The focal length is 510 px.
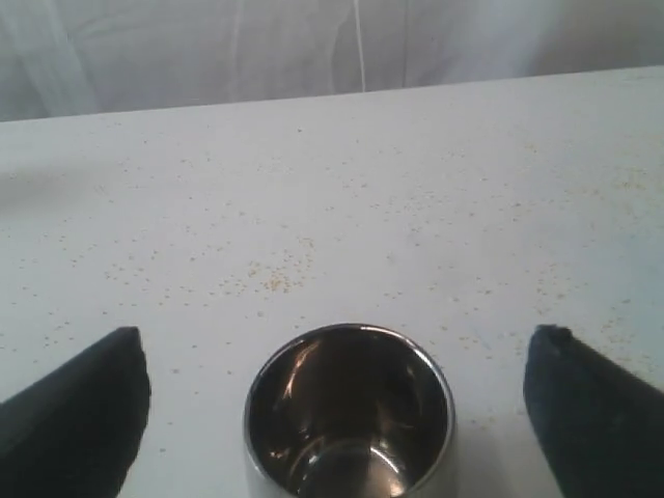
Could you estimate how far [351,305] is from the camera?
11.88 inches

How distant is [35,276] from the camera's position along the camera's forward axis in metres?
0.351

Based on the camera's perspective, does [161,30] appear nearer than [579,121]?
No

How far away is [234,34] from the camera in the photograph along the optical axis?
1.941ft

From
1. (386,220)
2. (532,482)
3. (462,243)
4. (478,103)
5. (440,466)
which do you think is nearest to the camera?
(440,466)

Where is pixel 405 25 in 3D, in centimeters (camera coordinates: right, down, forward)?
(8.5, -22.9, 58.5)

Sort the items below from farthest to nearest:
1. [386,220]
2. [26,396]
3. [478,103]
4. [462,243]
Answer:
[478,103], [386,220], [462,243], [26,396]

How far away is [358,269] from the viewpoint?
0.327 m

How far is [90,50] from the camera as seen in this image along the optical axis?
0.599 meters

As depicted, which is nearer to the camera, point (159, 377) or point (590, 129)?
point (159, 377)

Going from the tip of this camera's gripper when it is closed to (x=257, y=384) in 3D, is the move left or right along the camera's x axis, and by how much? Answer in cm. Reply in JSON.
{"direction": "left", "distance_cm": 2.6}

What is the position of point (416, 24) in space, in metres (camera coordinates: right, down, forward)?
(0.098, -0.229, 0.584)

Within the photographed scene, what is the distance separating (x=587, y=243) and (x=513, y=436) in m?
0.154

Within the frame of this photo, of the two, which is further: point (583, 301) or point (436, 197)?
point (436, 197)

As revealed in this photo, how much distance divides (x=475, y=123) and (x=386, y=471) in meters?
0.347

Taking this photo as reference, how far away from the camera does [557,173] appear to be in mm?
398

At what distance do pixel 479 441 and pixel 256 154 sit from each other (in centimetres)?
31.8

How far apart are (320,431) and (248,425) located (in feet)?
0.184

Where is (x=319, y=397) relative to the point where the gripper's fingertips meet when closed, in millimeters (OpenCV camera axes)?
(-6, 35, 79)

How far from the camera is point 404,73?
24.15 inches

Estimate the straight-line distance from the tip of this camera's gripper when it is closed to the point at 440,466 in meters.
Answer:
0.056

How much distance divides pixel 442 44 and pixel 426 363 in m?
0.504

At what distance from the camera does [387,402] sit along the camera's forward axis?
193 mm

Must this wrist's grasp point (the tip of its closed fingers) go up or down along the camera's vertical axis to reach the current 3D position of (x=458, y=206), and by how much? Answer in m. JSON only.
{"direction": "up", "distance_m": 0.046}

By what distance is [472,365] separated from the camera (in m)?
0.264

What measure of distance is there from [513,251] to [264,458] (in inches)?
8.93

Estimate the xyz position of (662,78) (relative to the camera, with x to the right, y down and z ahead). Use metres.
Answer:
(0.338, -0.151, 0.525)
